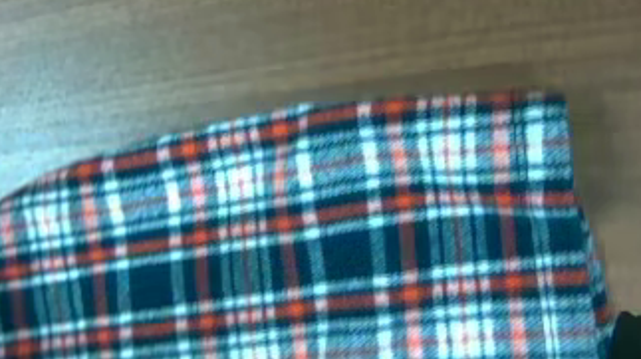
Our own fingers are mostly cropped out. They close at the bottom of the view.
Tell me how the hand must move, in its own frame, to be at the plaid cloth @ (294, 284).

left: 0.9 cm, then down: 10.5 cm, then forward: 13.8 cm

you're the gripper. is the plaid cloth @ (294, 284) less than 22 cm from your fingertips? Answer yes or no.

yes

